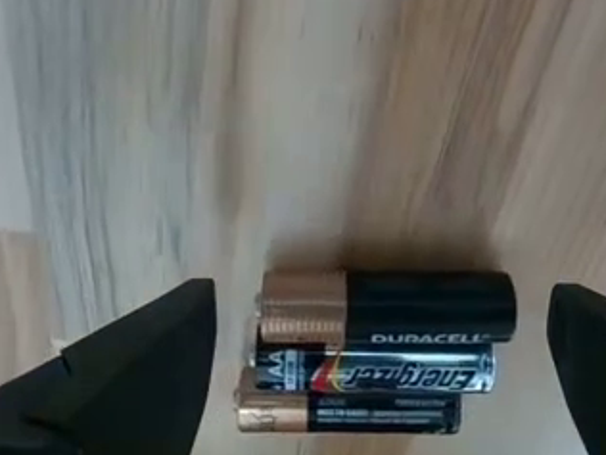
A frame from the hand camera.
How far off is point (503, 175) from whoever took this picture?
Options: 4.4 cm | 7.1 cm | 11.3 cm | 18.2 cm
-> 11.3 cm
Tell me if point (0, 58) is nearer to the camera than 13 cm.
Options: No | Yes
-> Yes
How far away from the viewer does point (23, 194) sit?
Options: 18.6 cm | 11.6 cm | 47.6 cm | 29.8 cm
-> 11.6 cm
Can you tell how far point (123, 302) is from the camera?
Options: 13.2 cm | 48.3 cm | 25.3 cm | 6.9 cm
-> 13.2 cm
